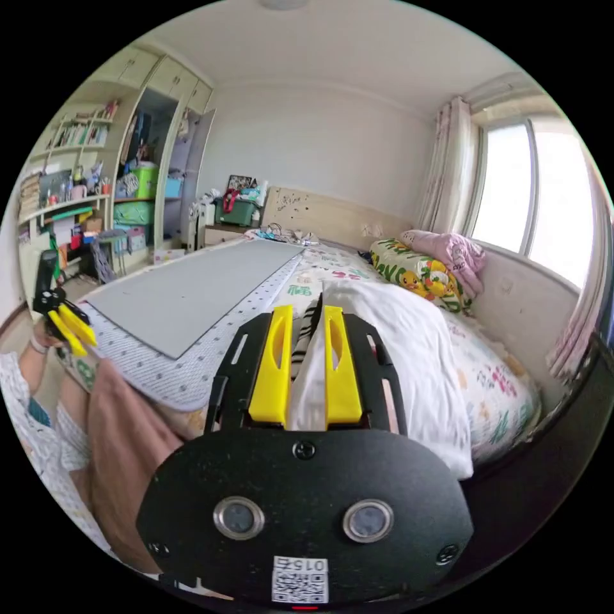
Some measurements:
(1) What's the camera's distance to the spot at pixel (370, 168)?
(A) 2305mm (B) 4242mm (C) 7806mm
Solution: (A) 2305mm
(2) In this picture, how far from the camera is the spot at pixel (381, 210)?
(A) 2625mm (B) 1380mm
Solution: (A) 2625mm
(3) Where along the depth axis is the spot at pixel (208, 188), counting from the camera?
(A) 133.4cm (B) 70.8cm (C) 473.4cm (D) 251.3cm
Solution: (D) 251.3cm
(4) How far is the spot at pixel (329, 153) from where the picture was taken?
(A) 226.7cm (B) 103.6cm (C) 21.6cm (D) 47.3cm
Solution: (A) 226.7cm
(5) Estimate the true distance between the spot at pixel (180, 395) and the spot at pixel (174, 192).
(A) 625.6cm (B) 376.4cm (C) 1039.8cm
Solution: (B) 376.4cm
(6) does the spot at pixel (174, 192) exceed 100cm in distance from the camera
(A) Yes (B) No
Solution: (A) Yes
